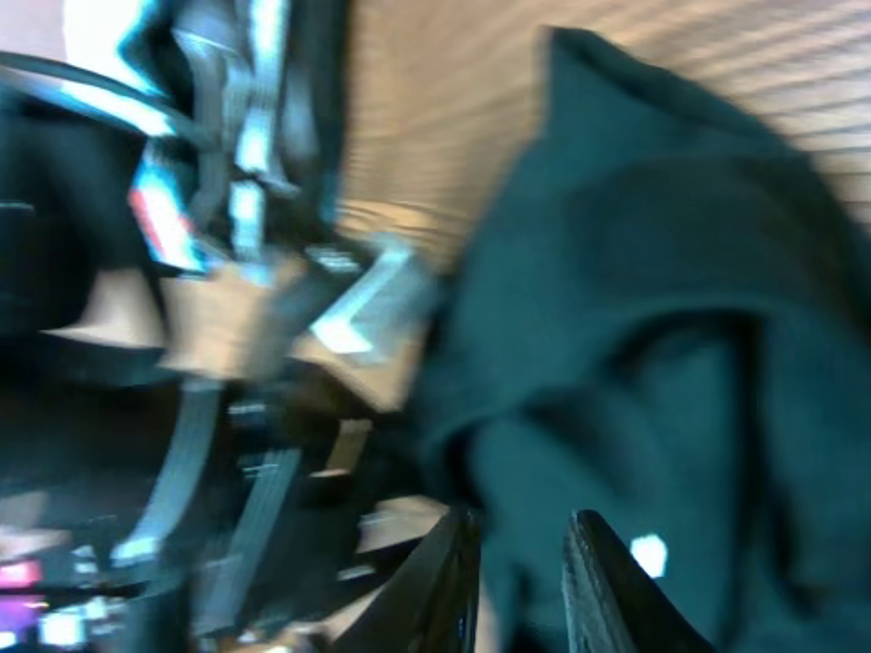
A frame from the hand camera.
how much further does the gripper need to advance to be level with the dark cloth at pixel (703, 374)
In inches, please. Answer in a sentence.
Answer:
In the gripper's forward direction, the gap from the tips to the dark cloth measures 2.6 inches.
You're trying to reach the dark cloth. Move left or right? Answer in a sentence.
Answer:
From the hand's current position, the dark cloth is to the right.
